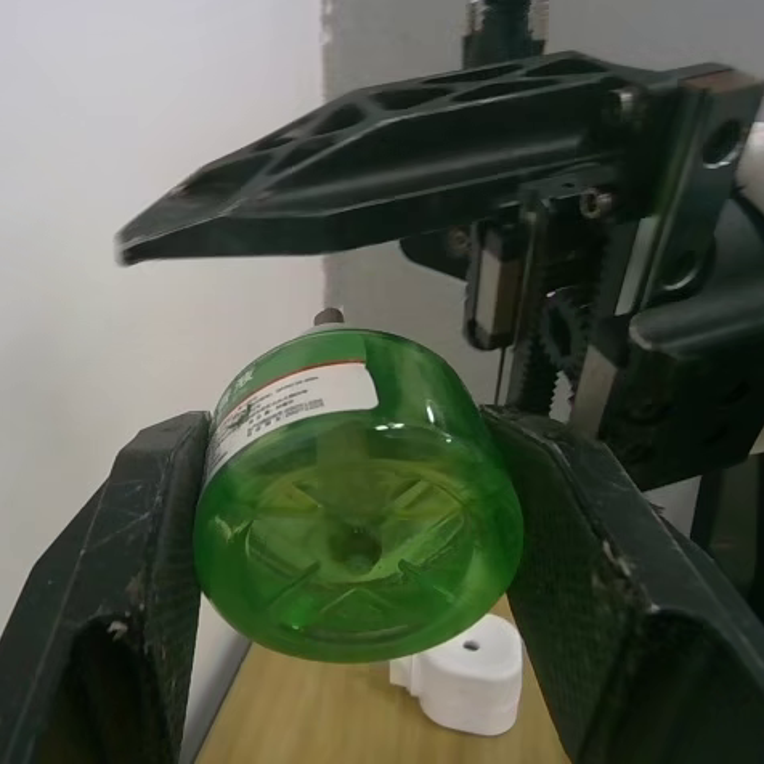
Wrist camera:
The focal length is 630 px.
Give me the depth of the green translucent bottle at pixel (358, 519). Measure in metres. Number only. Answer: 0.078
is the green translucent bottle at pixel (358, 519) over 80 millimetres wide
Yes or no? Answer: no
